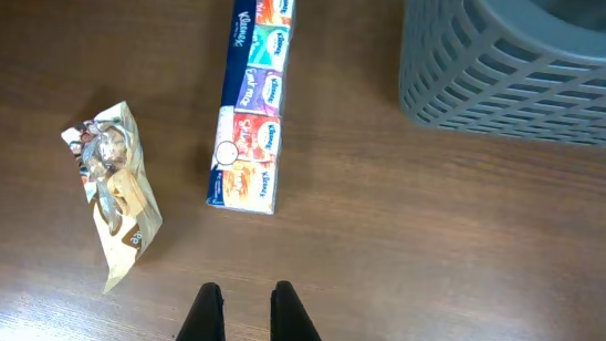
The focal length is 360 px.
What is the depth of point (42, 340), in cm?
44.0
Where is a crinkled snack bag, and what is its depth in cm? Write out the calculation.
Location: (115, 192)
Endpoints: (95, 117), (135, 261)
Size in pixels = sqrt((135 - 95)**2 + (261 - 117)**2) = 149 px
Actual size ~ 17.9 cm
Distance = focal length * actual size / size in pixels = 360 * 17.9 / 149 = 43.2 cm
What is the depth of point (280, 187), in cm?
45.2
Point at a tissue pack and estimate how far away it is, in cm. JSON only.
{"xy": [256, 97], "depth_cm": 41.0}
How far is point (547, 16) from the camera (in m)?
0.175
